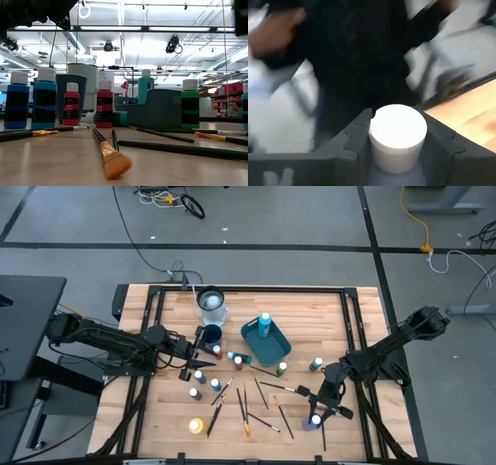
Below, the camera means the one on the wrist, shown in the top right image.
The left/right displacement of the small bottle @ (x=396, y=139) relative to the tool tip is 0.3 cm left.
